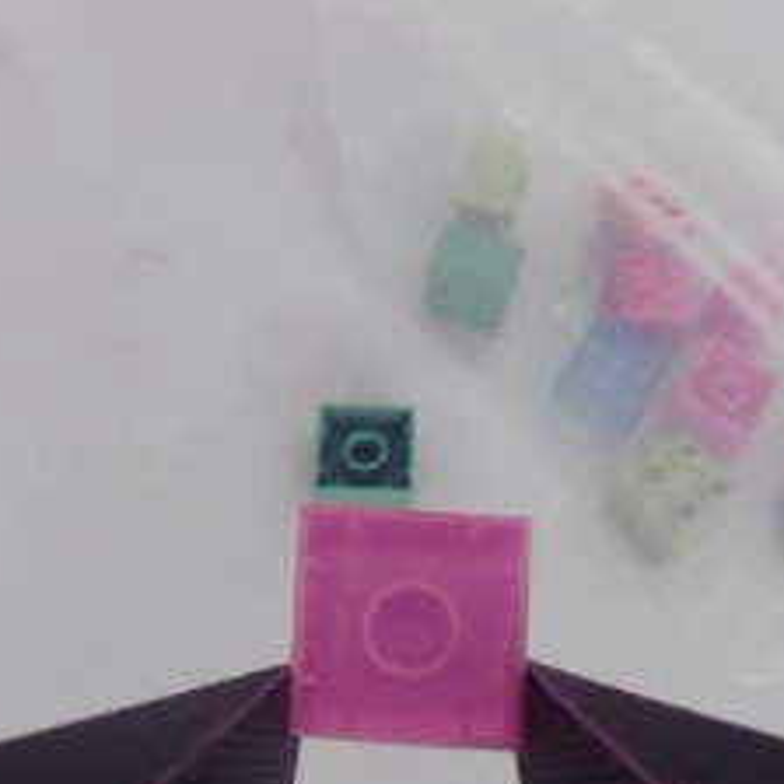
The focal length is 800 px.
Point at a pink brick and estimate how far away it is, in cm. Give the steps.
Location: (414, 572)
Opposite edges: (403, 740), (417, 512)
Size in the image = √((417 - 403)² + (740 - 512)²) = 228 px
True size ≈ 2.7 cm
Depth = focal length × true size / size in the image = 800 × 2.7 / 228 = 9.5 cm
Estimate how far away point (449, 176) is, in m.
0.197
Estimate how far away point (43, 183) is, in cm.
32.9
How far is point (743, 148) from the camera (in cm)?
10.2
